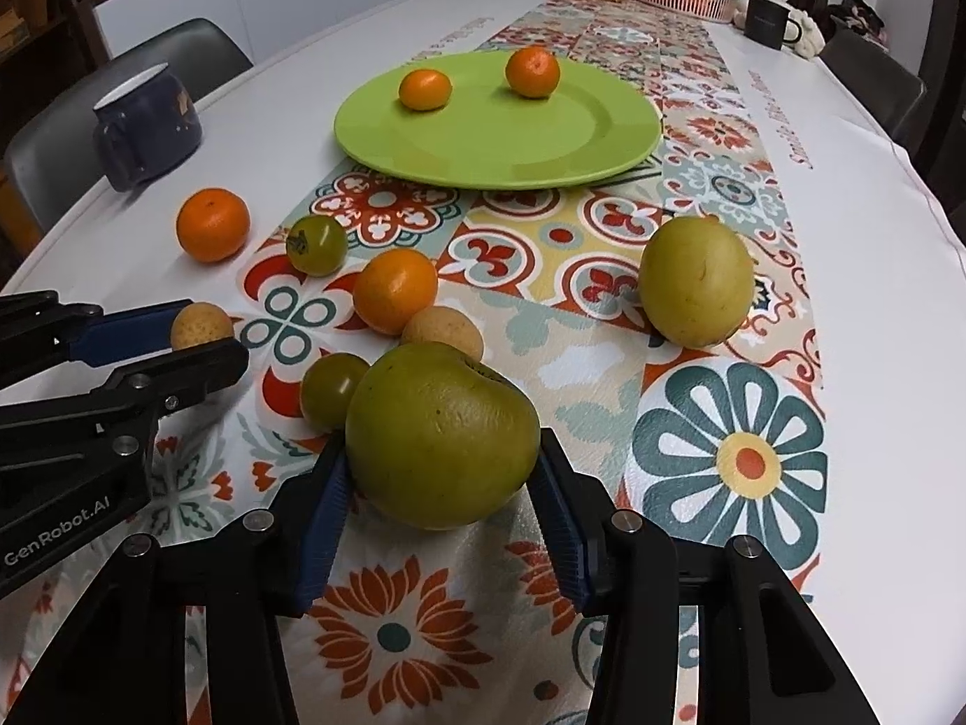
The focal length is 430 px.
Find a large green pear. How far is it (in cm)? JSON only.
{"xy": [441, 435], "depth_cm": 8.8}
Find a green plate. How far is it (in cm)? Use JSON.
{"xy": [491, 138], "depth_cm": 25.4}
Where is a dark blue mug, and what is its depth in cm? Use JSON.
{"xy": [149, 129], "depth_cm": 26.2}
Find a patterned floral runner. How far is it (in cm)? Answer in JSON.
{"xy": [436, 641], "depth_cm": 10.3}
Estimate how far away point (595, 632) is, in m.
0.099
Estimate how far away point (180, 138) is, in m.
0.290
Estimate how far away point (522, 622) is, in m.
0.104
